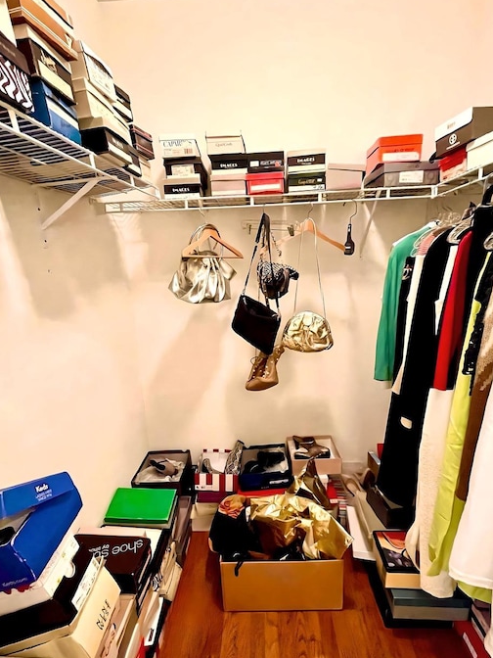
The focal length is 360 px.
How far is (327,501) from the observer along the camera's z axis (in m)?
1.84

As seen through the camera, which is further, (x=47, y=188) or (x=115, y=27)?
(x=115, y=27)

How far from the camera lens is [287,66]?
186 cm

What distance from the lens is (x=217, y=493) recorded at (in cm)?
196

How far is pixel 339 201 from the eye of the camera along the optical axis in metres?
1.76

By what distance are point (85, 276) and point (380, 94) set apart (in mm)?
1708

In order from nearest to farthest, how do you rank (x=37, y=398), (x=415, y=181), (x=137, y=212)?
(x=37, y=398) → (x=415, y=181) → (x=137, y=212)

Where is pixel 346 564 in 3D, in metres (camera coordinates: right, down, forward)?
(0.51, 1.21, 1.79)

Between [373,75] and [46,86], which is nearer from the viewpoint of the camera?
[46,86]

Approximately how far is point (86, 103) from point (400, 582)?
82.1 inches

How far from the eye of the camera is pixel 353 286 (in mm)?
2083

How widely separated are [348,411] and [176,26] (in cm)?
229

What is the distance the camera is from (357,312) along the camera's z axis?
2104 mm

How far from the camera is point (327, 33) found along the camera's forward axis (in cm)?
183

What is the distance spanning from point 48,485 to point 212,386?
153 cm

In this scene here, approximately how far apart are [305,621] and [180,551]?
671 mm

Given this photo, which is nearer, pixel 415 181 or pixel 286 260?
pixel 415 181

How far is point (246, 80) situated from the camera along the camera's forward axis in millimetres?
1882

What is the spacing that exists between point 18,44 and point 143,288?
1311 mm

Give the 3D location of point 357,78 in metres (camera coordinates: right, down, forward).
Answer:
(0.56, -1.25, 1.86)

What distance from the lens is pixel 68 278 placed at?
4.80 ft

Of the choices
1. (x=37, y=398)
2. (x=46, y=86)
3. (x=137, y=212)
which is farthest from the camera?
(x=137, y=212)

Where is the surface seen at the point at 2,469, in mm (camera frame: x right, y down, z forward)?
(-714, 412, 1022)
